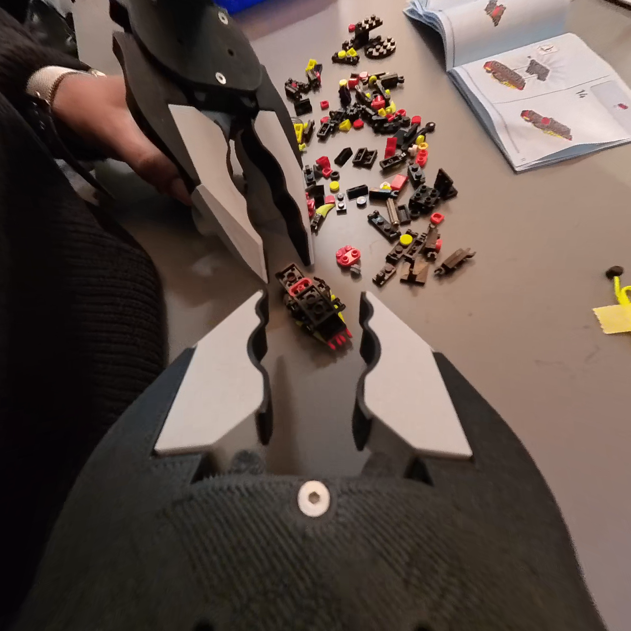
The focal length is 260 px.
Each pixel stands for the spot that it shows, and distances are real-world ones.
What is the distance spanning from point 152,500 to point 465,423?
73mm

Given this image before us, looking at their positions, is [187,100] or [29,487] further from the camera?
[187,100]

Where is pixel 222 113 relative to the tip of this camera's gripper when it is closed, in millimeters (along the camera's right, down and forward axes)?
(-59, -114, 16)

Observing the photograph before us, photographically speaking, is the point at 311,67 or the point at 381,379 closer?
the point at 381,379

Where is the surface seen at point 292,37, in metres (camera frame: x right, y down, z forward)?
(-0.027, -0.328, 0.312)

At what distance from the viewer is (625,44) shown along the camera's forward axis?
22.2cm

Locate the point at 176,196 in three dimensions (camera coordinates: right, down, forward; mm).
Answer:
(-93, -80, 178)

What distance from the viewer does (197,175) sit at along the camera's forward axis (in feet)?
0.455

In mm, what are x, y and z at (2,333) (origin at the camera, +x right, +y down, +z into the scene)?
(-148, 8, 125)

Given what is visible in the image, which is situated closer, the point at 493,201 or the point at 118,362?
the point at 118,362

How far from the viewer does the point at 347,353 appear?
0.167 meters

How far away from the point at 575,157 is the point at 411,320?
0.570 ft

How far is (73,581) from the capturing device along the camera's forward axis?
0.141 feet

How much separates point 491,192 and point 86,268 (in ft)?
0.914

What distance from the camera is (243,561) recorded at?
0.139 feet

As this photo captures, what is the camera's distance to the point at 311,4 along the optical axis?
1.095 ft

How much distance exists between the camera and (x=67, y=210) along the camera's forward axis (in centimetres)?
17.4

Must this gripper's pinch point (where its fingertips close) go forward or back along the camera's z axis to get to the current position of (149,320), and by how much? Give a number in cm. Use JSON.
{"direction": "forward", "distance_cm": 3.3}

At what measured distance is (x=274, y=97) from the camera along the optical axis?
17.8 centimetres

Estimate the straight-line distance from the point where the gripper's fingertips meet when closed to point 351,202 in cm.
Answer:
9.9

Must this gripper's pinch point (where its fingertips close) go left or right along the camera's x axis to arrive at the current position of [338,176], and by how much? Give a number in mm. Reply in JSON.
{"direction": "right", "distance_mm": 19}

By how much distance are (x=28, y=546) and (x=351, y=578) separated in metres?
0.178

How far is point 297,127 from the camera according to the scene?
0.785ft

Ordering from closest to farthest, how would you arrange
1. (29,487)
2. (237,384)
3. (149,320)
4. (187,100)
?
1. (237,384)
2. (29,487)
3. (187,100)
4. (149,320)

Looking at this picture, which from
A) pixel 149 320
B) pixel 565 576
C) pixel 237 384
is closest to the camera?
pixel 565 576

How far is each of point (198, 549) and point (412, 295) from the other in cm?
16.3

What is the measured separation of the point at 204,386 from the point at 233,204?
11.1 cm
